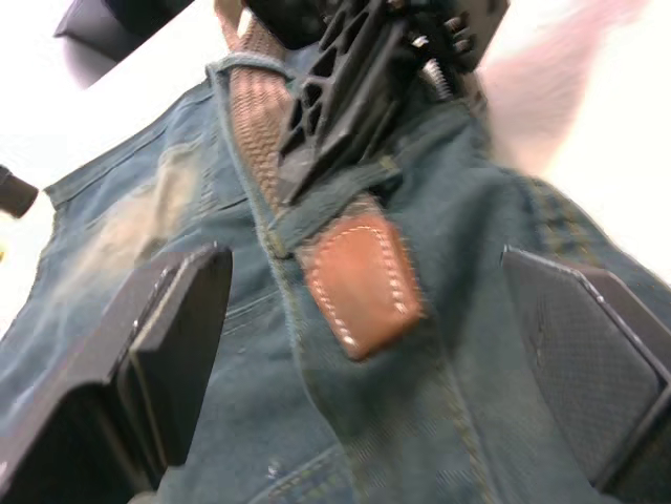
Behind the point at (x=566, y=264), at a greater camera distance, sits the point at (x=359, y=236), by 1.6 inches.
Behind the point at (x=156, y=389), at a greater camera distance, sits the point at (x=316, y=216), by 2.8 inches.
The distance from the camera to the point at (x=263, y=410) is 5.5 inches.
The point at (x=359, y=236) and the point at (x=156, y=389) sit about 2.9 inches from each other.
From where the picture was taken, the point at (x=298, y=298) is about 5.4 inches away.
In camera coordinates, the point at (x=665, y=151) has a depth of 5.4 inches.
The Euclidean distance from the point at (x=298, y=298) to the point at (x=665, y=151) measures 5.2 inches.
